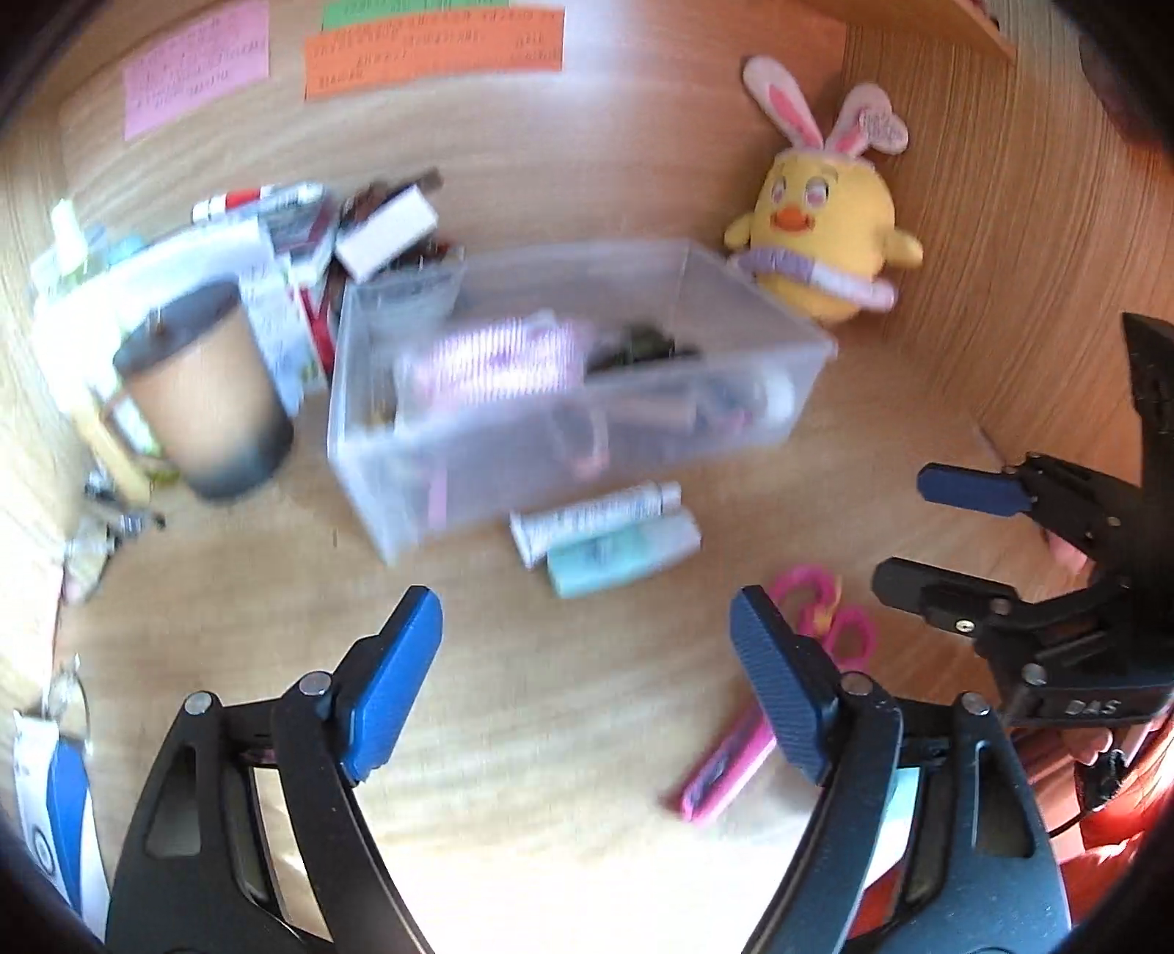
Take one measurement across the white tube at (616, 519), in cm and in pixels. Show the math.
Real size ~ 8.2 cm
Opposite edges: (515, 542), (679, 505)
Apparent size = sqrt((679 - 515)**2 + (542 - 505)**2) = 168 px
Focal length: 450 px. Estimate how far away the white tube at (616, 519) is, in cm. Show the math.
Distance = focal length * real size / apparent size = 450 * 8.2 / 168 = 22.0 cm
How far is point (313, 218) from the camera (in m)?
0.224
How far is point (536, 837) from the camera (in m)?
0.125
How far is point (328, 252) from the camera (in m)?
0.249
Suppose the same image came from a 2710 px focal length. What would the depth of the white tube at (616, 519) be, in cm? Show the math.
Distance = focal length * real size / apparent size = 2710 * 8.2 / 168 = 132.3 cm
